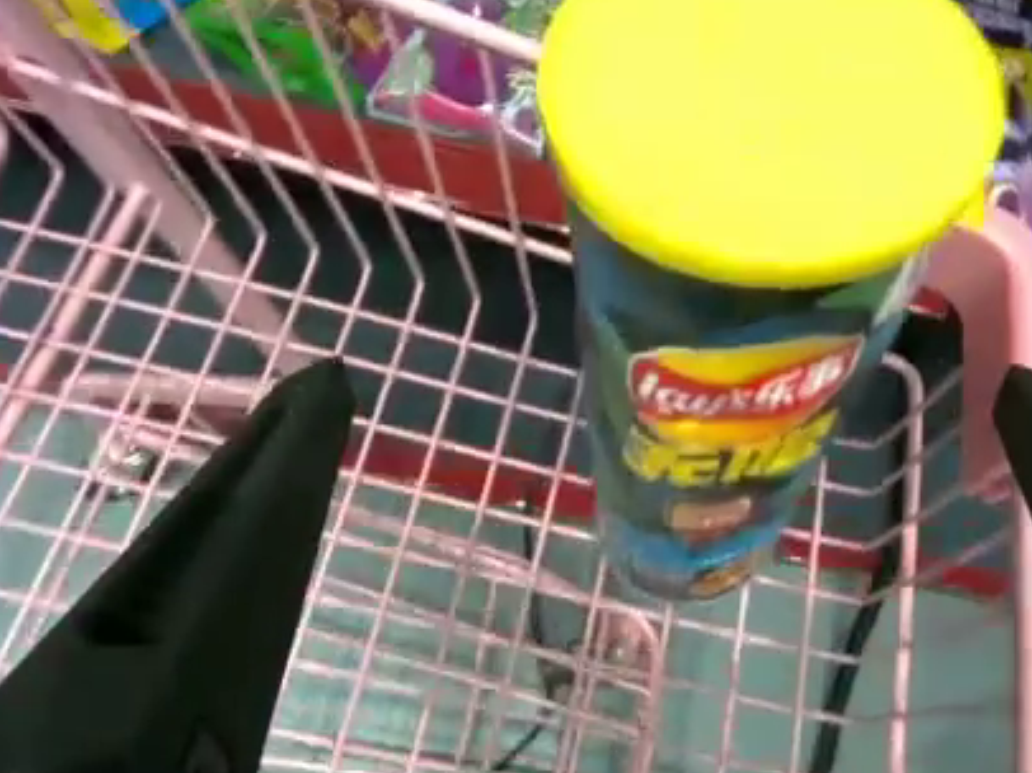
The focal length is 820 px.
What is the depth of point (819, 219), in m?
0.118
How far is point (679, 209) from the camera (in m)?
0.119
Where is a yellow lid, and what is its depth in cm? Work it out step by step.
Position in the image: (774, 108)
Edge pixels: (545, 122), (1002, 122)
Size in pixels = 1002 - 545 = 457 px
True size ≈ 6.9 cm
Depth = focal length × true size / size in pixels = 820 × 6.9 / 457 = 12.4 cm
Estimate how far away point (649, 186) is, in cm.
12.0
